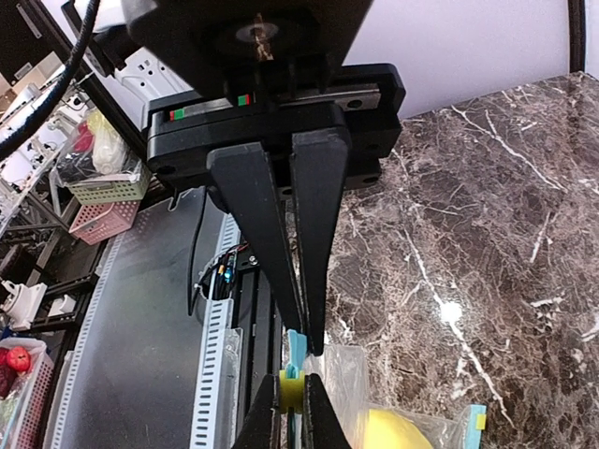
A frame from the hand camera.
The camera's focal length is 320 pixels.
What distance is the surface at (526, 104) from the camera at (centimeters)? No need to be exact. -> Looks like 45 centimeters.
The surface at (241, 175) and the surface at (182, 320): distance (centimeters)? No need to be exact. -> It's about 44 centimeters.
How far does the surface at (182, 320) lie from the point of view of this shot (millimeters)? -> Around 478 millimeters.
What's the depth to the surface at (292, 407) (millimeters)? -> Maybe 87 millimeters.
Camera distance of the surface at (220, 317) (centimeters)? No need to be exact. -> I'd estimate 45 centimeters.
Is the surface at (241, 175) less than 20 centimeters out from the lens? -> yes
